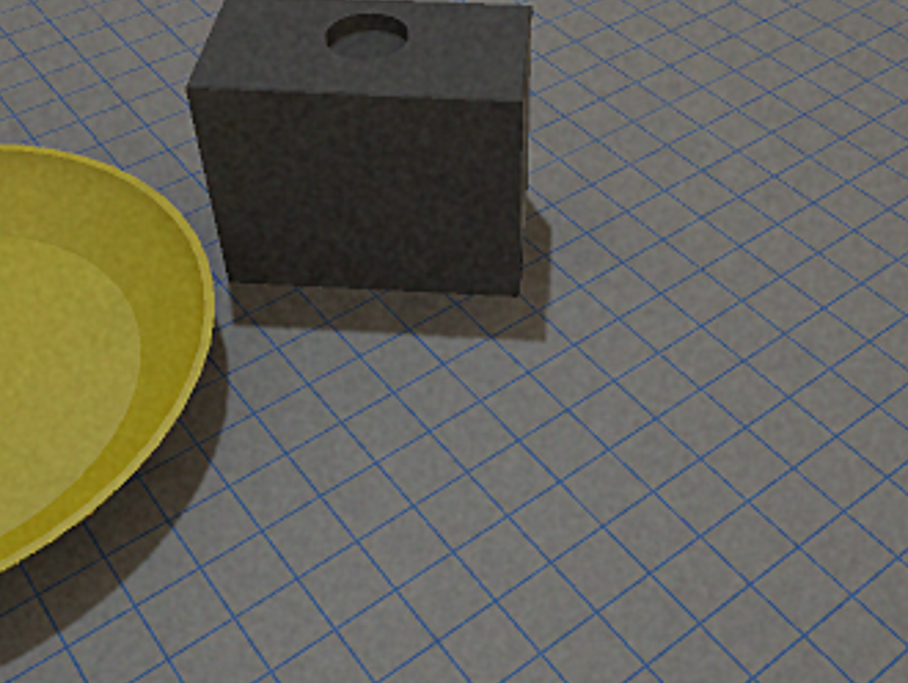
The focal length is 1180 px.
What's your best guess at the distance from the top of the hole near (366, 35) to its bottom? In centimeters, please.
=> 0.5
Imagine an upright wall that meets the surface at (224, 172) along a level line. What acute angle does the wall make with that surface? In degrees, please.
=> 0
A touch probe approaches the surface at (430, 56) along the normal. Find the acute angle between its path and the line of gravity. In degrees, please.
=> 0
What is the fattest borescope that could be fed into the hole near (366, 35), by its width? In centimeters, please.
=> 2.0
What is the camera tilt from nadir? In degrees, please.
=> 43
